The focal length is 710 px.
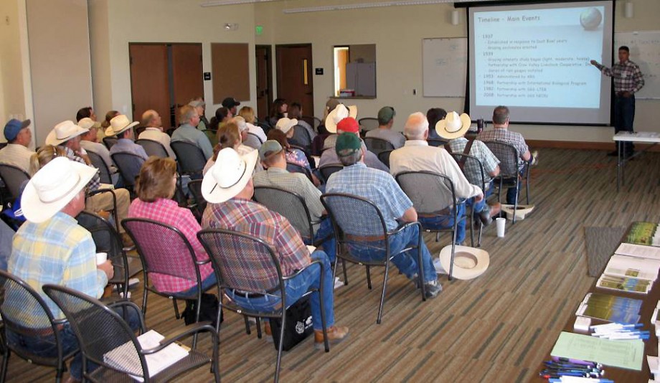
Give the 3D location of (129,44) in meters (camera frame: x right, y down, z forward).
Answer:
(-3.25, -2.38, 11.47)

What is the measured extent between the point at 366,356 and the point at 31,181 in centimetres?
207

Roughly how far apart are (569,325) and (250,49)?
1170 centimetres

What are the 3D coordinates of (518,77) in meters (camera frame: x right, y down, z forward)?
(3.31, -2.00, 12.42)

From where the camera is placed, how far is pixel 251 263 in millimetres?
3510

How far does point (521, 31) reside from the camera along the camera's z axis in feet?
40.1

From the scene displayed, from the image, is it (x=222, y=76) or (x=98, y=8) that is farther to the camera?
(x=222, y=76)

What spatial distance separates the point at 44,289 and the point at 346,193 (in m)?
2.00

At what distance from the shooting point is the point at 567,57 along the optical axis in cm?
1187

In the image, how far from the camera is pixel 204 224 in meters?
3.77

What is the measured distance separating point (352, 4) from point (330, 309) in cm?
1015

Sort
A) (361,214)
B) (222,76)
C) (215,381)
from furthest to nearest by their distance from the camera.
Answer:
(222,76), (361,214), (215,381)

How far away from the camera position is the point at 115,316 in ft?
8.76

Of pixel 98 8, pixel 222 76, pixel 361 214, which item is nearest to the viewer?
pixel 361 214

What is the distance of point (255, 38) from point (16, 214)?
430 inches

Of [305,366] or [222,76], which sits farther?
[222,76]

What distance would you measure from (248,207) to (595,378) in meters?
1.88

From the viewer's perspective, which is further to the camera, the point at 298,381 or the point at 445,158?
the point at 445,158

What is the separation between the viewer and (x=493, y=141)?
669 cm

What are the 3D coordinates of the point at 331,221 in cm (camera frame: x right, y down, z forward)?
(1, 19, 448)

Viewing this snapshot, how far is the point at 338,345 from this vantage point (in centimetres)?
426

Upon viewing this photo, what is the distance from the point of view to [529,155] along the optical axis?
6984mm

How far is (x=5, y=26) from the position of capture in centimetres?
1051
